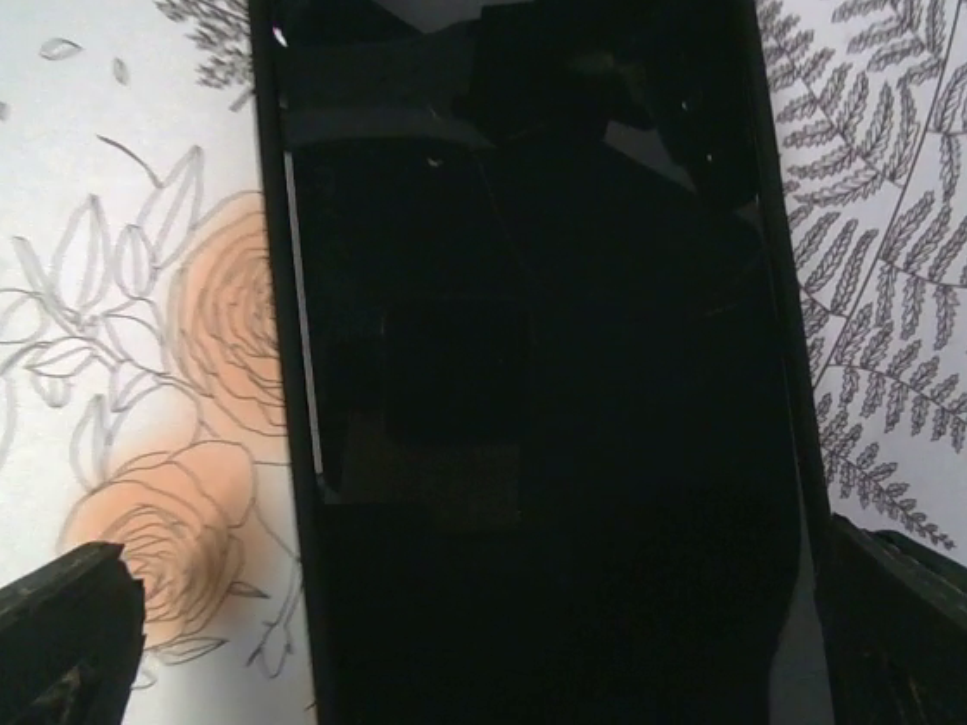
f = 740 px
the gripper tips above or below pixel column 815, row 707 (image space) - above
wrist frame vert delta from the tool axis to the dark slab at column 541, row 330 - 2.1 cm up
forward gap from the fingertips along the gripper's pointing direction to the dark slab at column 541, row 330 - 3.0 cm
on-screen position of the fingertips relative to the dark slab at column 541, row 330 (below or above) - below
